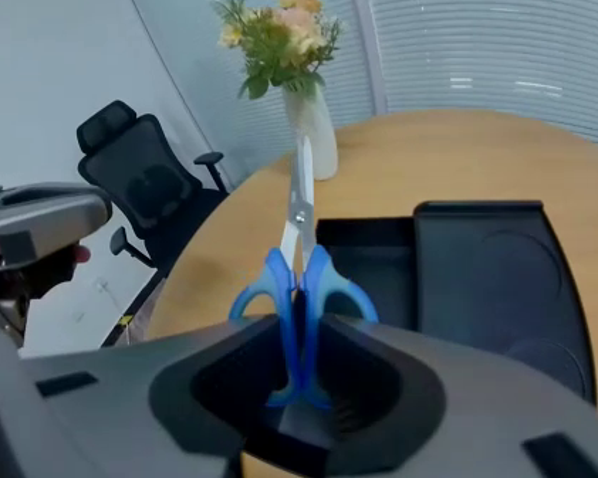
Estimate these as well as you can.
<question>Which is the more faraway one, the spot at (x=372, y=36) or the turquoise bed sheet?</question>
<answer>The camera can't see the turquoise bed sheet from here.</answer>
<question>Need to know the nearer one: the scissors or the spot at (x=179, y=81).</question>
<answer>It looks like the scissors is nearer.</answer>
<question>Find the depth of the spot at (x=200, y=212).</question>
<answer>Its depth is about 106.7 centimetres.</answer>
